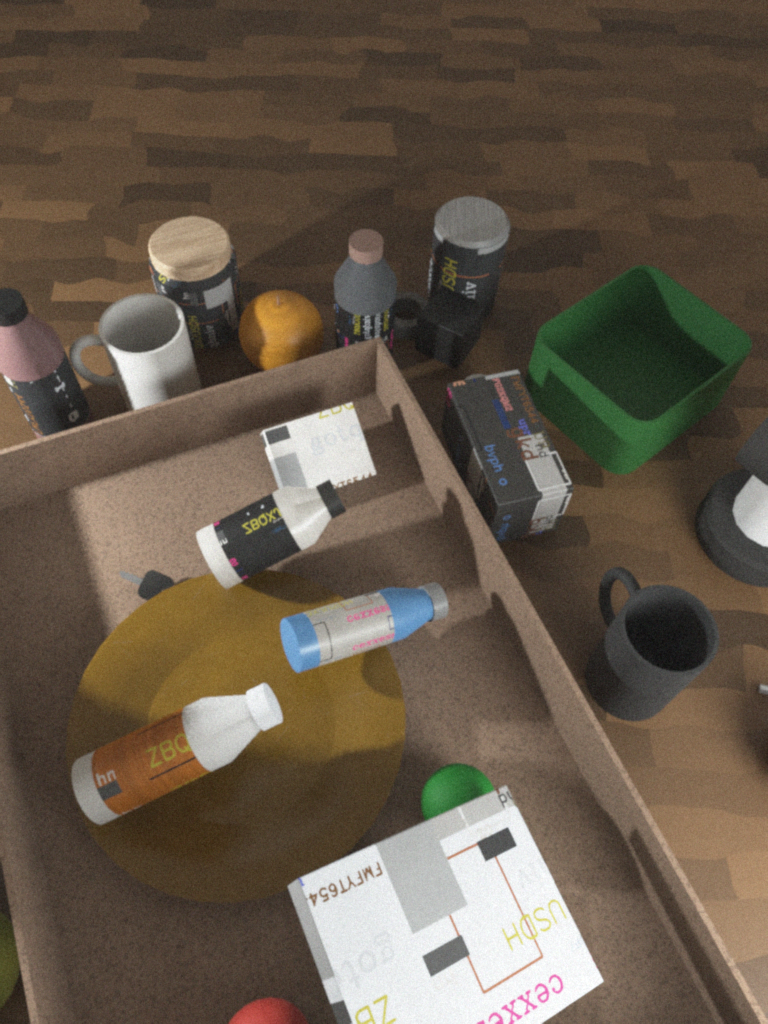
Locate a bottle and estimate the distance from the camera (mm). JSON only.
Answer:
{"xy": [359, 624], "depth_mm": 617}

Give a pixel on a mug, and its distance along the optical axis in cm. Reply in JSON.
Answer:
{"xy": [658, 638], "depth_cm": 66.4}

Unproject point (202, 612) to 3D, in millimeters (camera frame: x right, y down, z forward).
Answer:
(-150, 83, 678)

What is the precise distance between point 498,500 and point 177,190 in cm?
58.3

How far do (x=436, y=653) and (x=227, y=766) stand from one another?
18.8 centimetres

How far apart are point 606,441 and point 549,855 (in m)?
0.36

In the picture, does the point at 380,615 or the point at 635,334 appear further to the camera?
the point at 635,334

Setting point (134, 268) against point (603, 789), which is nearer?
point (603, 789)

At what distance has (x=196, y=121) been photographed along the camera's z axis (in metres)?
1.04

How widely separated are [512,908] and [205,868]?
0.707 ft

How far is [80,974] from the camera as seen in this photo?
21.78 inches

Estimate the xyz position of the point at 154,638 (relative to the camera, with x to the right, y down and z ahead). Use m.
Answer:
(-0.186, 0.102, 0.664)

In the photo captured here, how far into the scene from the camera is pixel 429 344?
2.739ft

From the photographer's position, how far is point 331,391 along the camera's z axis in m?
0.79

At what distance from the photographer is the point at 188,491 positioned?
75.4cm

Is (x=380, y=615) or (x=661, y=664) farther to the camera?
(x=661, y=664)

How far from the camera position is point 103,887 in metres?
0.58

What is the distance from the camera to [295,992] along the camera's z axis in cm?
55.2

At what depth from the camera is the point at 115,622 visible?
685 millimetres
